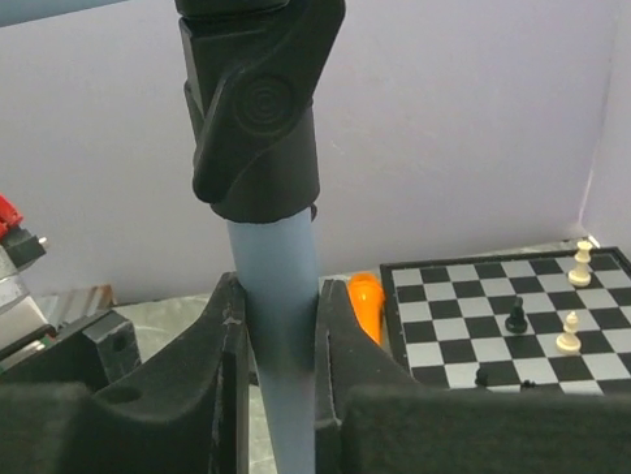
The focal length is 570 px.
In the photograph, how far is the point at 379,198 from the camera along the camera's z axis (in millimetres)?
790

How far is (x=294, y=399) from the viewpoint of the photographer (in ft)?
0.439

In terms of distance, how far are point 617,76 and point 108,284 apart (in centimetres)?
74.3

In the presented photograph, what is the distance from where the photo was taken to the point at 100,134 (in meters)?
0.691

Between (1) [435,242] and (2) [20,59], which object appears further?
(1) [435,242]

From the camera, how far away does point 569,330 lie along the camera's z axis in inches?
23.29

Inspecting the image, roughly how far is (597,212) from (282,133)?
0.824 meters

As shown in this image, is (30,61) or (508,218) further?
(508,218)

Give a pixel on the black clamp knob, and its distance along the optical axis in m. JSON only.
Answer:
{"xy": [258, 104], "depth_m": 0.093}

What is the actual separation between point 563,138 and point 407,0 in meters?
0.302

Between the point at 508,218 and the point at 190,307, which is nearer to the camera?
the point at 190,307

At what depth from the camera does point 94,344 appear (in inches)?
9.99

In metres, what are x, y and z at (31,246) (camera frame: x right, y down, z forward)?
(-0.112, 0.004, 0.222)

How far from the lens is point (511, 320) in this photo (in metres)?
0.641

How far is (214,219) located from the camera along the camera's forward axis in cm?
77.1

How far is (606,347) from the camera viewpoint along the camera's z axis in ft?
1.967

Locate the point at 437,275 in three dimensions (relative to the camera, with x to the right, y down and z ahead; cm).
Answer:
(15.9, 4.9, 73.7)

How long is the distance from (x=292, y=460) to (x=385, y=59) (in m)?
0.622
